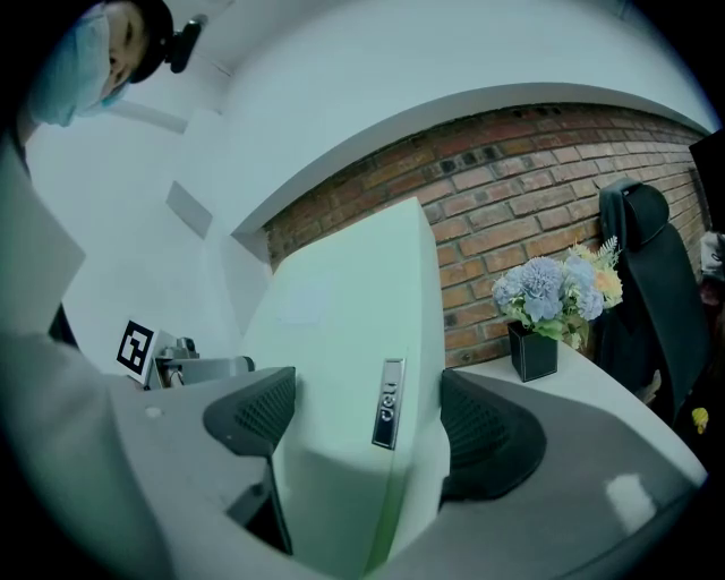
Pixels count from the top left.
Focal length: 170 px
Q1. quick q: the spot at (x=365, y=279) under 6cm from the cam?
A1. No.

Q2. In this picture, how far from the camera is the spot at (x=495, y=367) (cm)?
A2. About 35.5cm.

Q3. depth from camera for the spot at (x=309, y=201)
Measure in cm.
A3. About 55.6cm.

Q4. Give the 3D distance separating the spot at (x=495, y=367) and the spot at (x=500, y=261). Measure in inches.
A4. About 10.8in.

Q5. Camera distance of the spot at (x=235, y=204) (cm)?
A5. About 49.4cm.

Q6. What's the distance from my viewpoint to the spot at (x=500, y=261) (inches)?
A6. About 14.5in.

